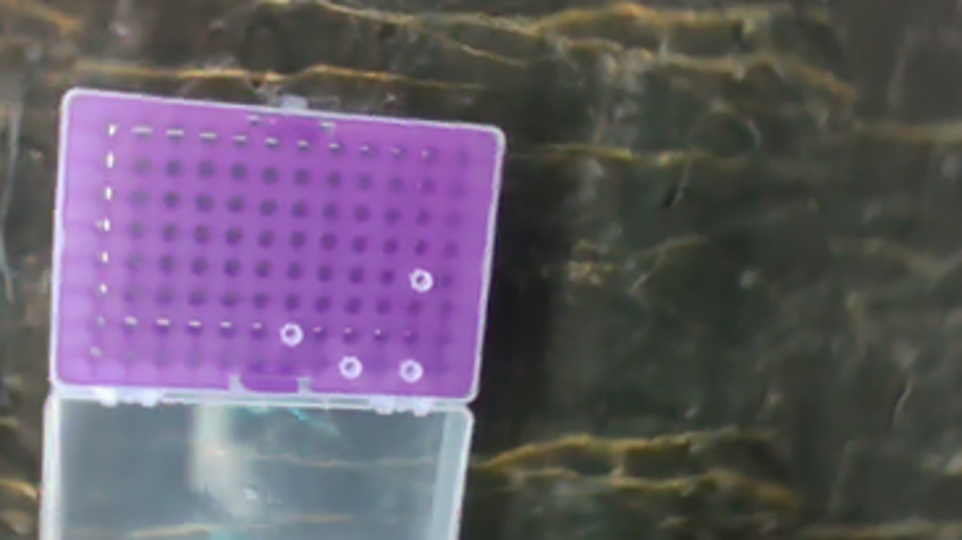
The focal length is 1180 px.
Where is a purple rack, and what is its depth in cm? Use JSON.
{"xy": [276, 231], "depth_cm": 33.1}
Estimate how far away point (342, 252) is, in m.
0.335
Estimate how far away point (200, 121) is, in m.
0.321
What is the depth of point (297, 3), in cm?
36.5
